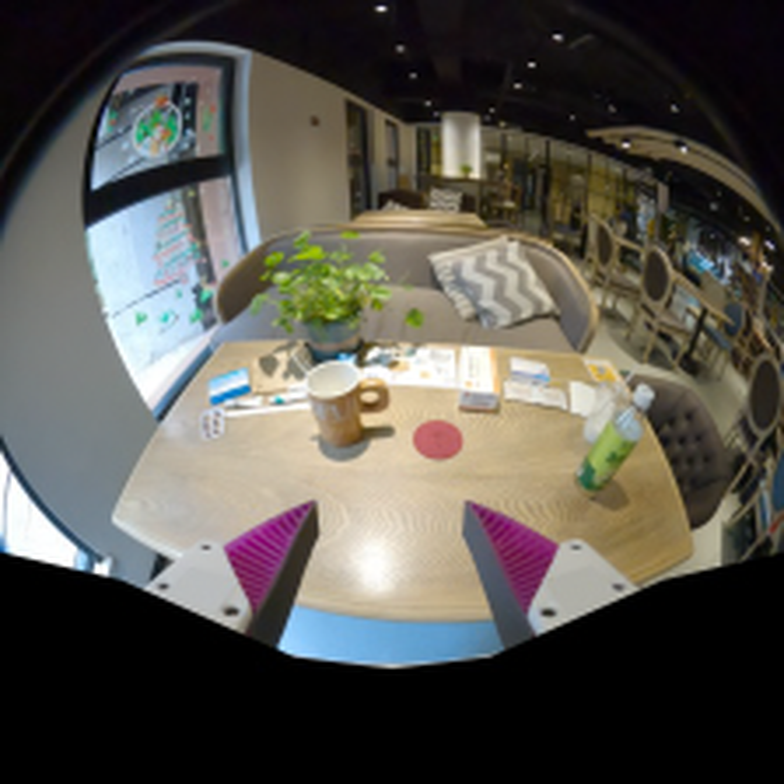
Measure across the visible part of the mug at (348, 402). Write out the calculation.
Real size: about 13.1 cm
Edge pixels: (348, 365), (348, 442)
Size in the image = 442 - 365 = 77 px
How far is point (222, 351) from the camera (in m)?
0.788
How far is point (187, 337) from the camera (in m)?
1.316
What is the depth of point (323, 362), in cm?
70.9
